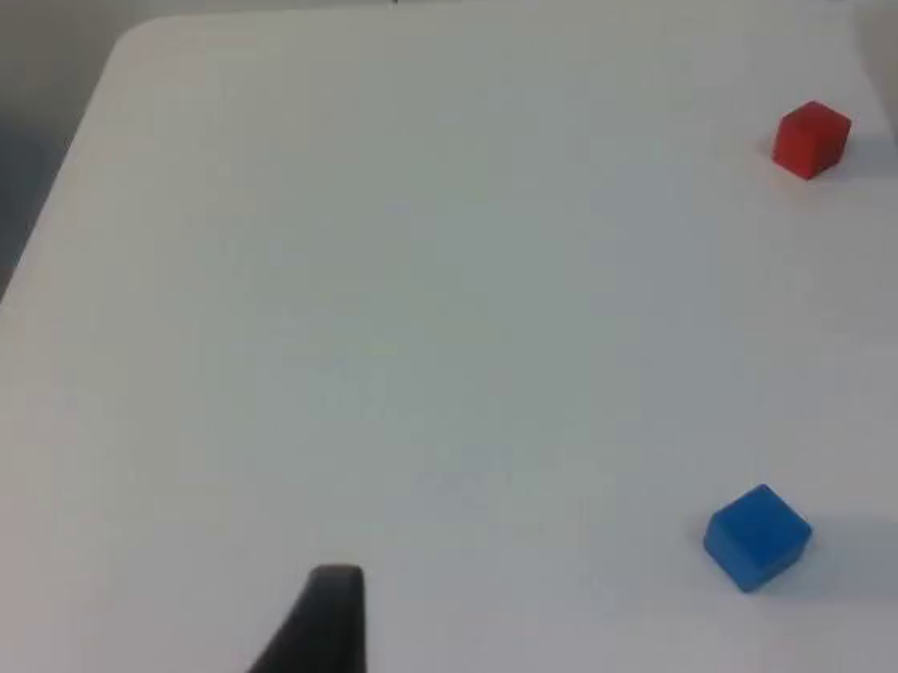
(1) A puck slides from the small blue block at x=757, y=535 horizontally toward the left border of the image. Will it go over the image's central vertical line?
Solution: yes
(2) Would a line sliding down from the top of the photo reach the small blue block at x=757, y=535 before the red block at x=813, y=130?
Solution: no
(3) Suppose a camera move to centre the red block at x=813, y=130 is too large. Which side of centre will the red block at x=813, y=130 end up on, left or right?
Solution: left
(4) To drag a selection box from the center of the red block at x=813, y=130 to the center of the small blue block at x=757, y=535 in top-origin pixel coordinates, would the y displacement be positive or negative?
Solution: positive
